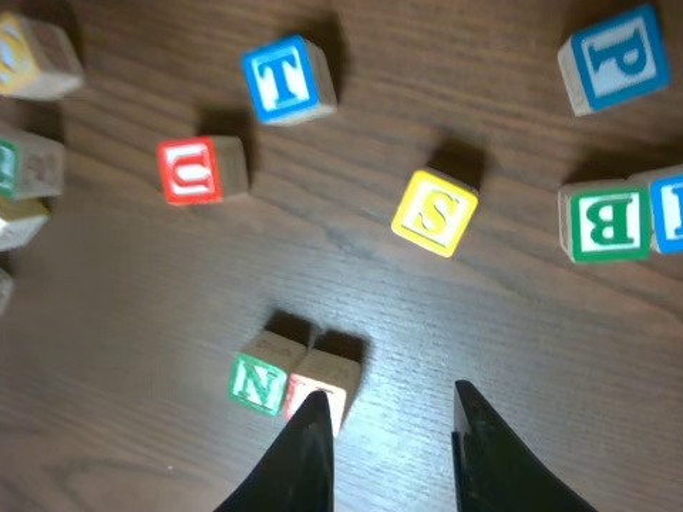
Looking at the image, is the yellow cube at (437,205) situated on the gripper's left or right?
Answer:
right
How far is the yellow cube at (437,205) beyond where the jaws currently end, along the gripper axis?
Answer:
11.9 cm
